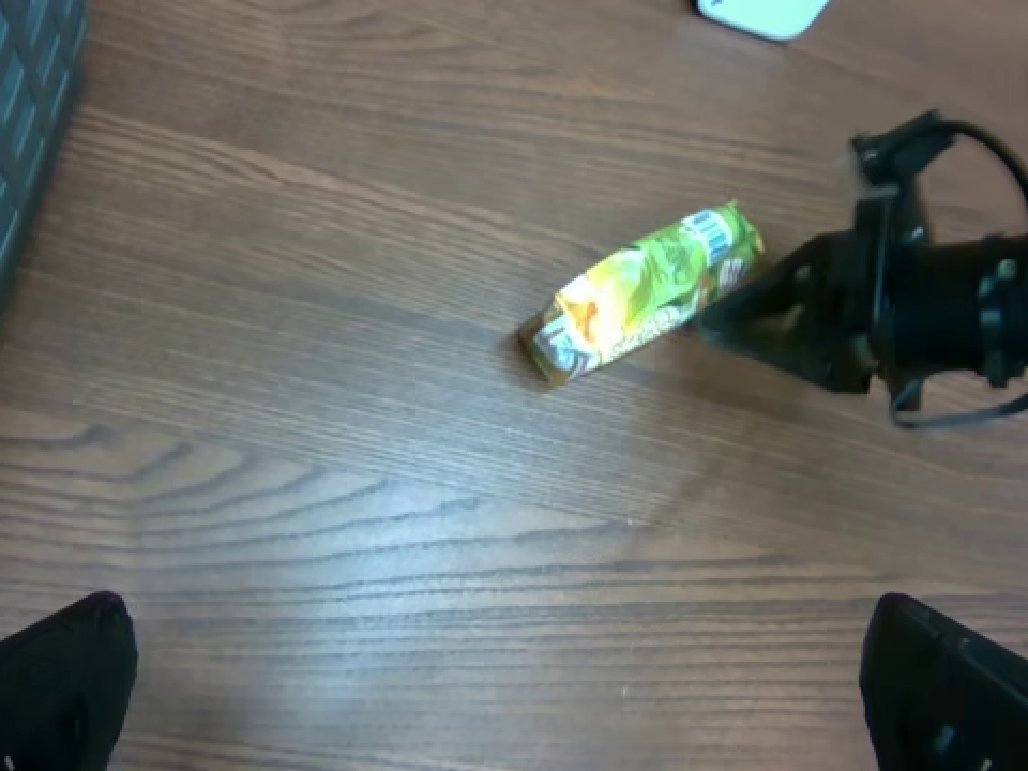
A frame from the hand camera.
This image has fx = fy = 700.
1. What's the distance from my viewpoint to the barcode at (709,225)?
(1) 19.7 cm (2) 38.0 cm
(2) 38.0 cm
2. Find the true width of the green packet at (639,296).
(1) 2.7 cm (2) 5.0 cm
(2) 5.0 cm
